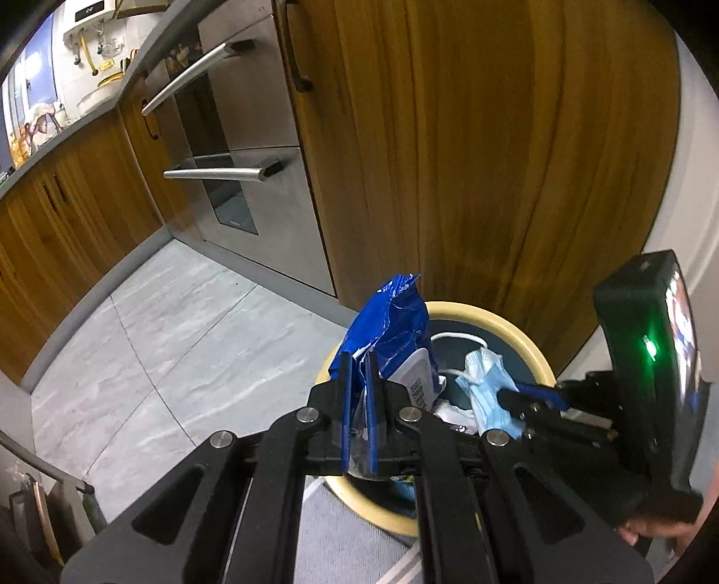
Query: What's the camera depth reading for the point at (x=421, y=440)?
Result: 64 millimeters.
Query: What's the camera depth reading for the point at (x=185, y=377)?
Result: 598 millimeters.
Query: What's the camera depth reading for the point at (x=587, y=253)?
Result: 211 millimeters.
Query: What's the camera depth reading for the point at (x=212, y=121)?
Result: 406 millimeters.
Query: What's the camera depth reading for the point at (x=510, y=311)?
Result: 327 millimeters.
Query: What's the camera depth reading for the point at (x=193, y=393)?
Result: 565 millimeters.
